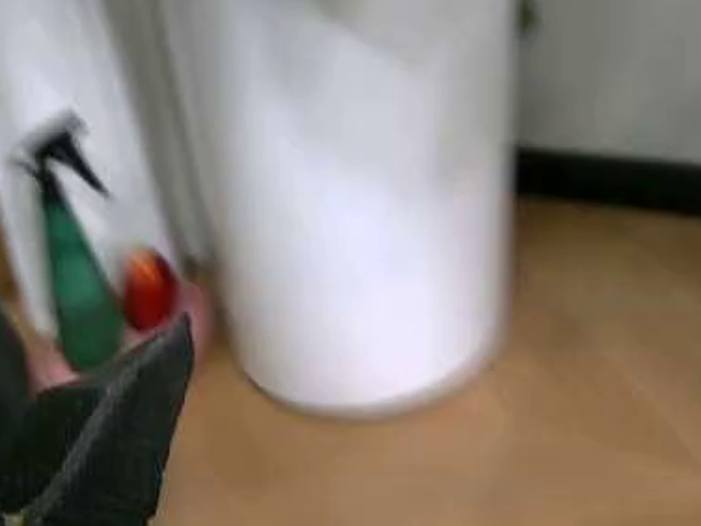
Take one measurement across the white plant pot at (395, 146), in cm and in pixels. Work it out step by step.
Actual span ~ 32.4 cm
Edge pixels: (194, 146), (508, 146)
Span in the image = 508 - 194 = 314 px
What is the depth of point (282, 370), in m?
0.65
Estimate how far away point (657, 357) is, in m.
0.67
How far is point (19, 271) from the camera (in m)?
0.80
